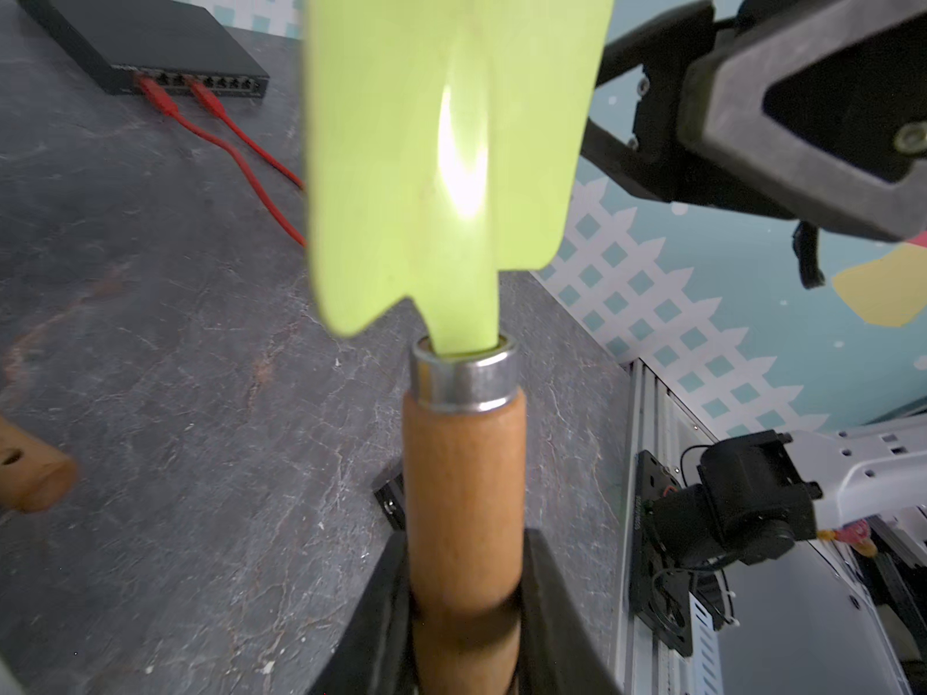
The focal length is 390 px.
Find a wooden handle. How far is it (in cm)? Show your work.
Pixel: (484, 558)
Edges: (408, 542), (522, 542)
Size in the image = 522 - 408 = 114 px
Real size: about 1.9 cm
Distance from the camera = focal length * real size / size in the image = 390 * 1.9 / 114 = 6.5 cm
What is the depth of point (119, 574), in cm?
17.3
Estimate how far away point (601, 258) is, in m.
0.638
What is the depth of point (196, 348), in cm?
24.7
